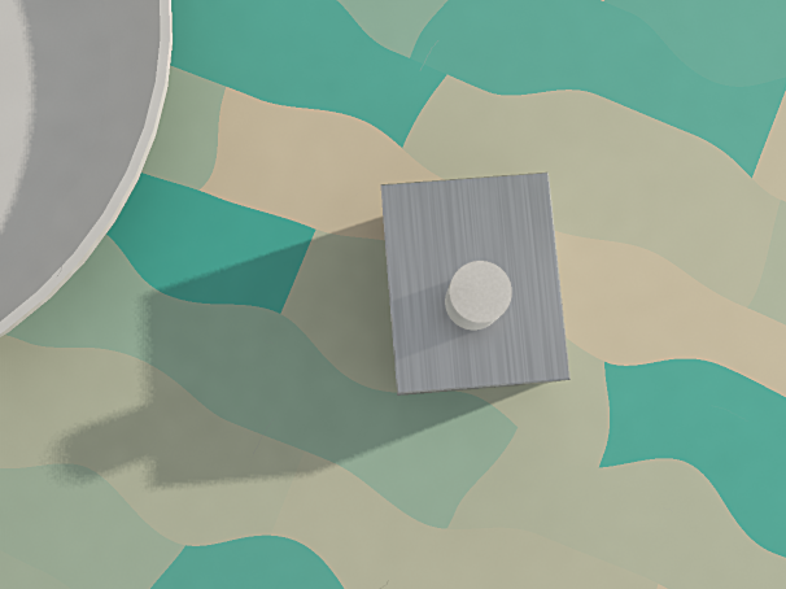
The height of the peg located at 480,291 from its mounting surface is 2 cm.
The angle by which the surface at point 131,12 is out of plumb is 60°.
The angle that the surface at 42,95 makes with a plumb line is 90°.
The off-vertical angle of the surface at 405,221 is 90°.
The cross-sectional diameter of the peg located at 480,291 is 2 cm.
